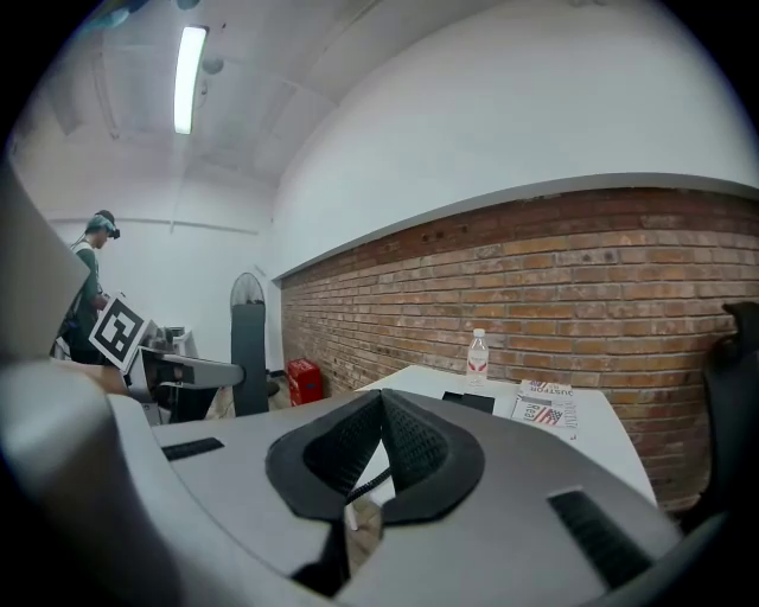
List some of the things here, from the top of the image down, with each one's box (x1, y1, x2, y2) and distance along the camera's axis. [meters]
1. clear plastic bottle: [466, 328, 489, 385]; 0.481 m
2. red box: [287, 359, 323, 405]; 1.344 m

